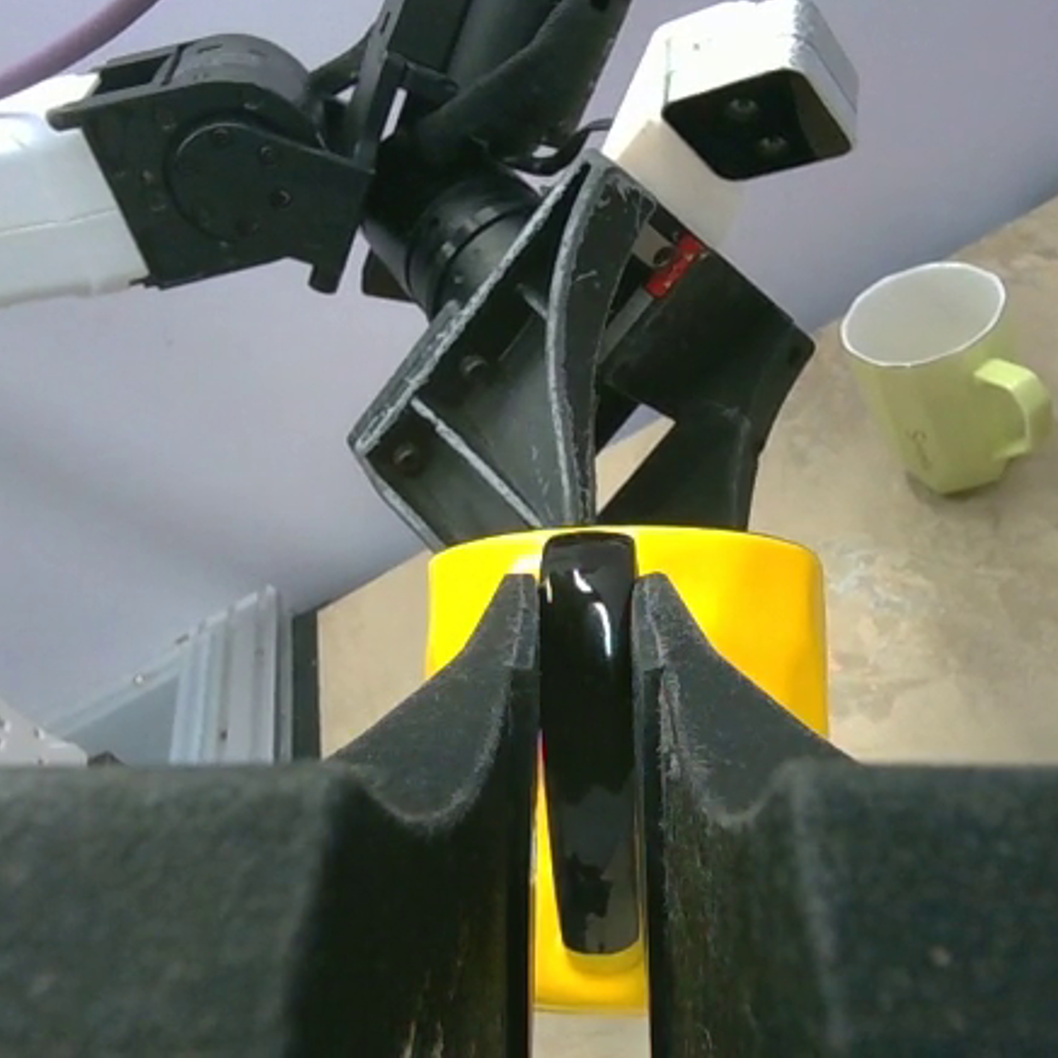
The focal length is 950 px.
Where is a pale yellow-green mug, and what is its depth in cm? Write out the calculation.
Pixel: (955, 403)
Edges: (904, 272), (991, 480)
Size in pixels = √((991 - 904)² + (480 - 272)²) = 225 px
Physical size ≈ 12.4 cm
Distance from the camera = focal length × physical size / size in pixels = 950 × 12.4 / 225 = 52.4 cm
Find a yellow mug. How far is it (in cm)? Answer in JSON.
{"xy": [751, 587], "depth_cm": 17.8}
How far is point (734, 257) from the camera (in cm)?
70.0
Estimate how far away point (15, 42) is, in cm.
51.3
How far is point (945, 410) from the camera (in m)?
0.486
